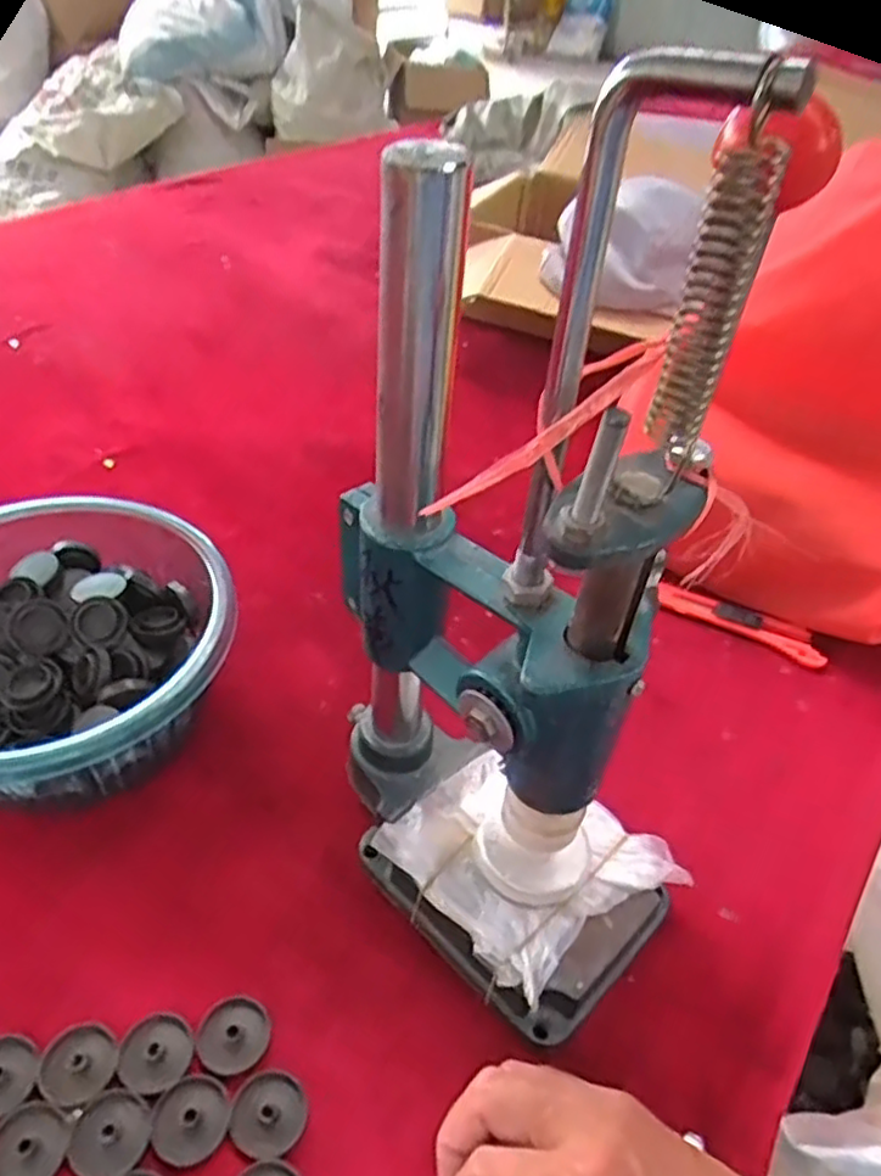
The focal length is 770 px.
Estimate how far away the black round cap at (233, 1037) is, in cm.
36.7
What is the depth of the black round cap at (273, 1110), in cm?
34.6
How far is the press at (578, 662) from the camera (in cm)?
32.8
